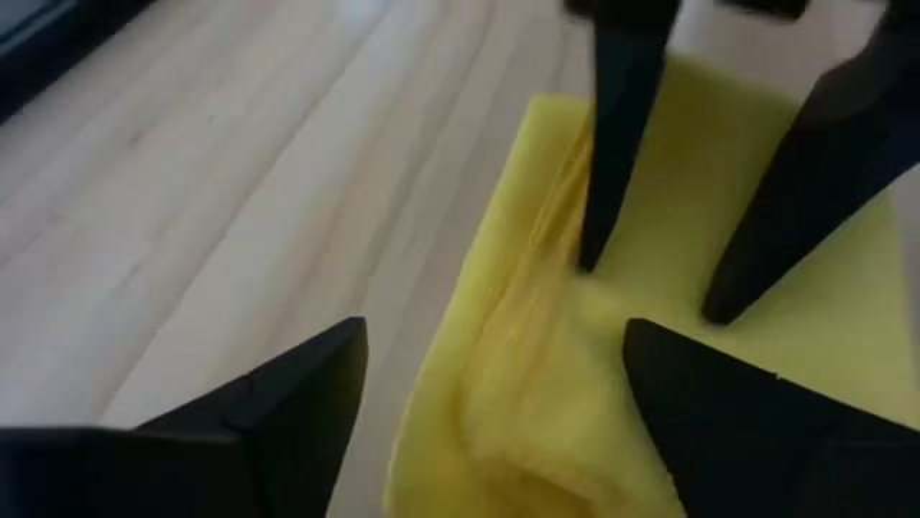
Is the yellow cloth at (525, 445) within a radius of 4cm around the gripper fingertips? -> yes
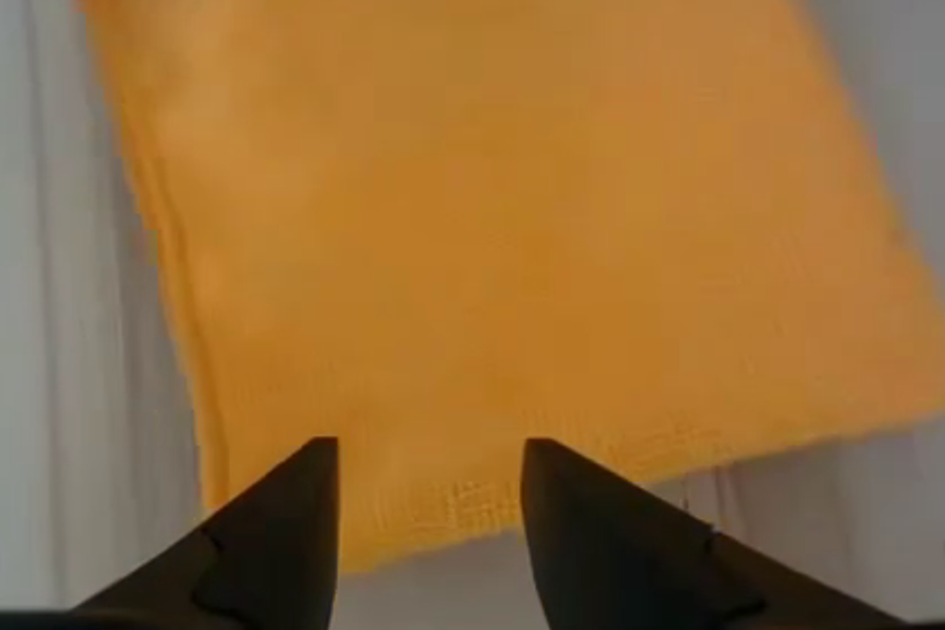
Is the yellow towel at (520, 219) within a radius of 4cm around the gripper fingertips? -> no
